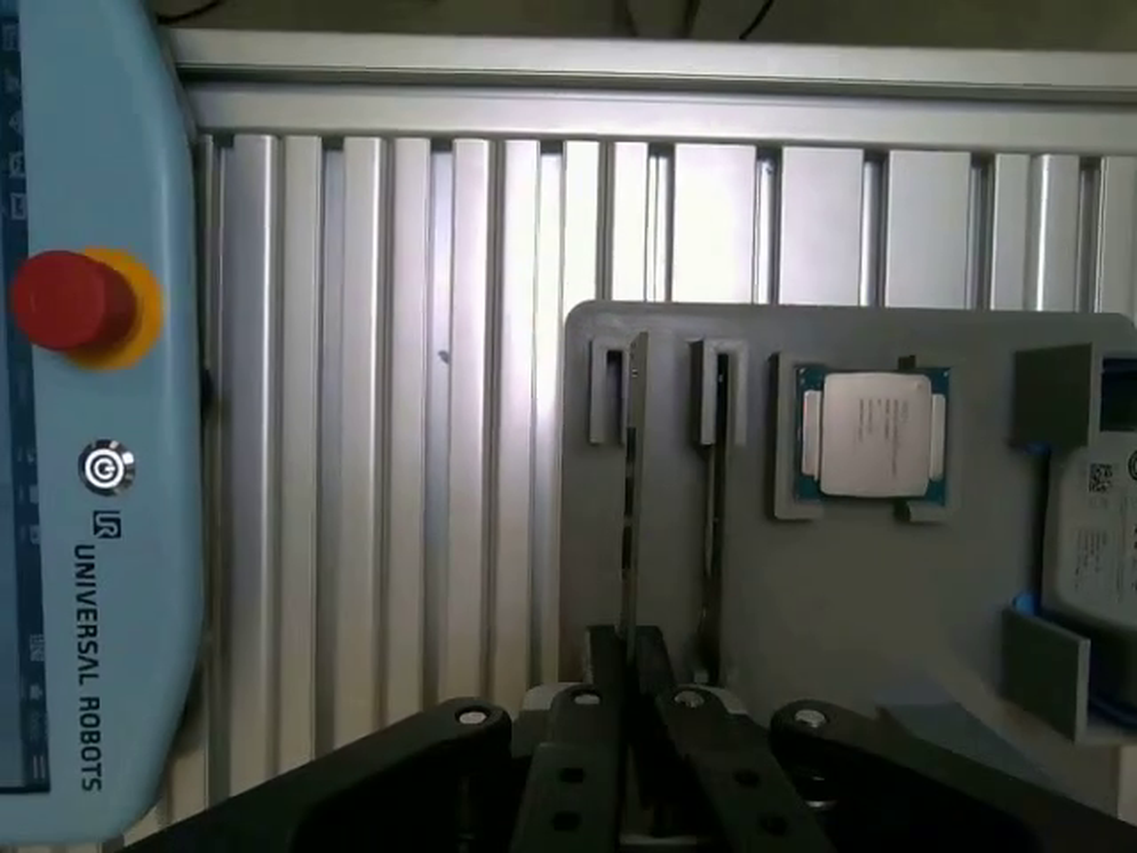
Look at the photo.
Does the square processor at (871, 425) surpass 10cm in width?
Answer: no
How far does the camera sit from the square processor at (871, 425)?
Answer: ~235mm
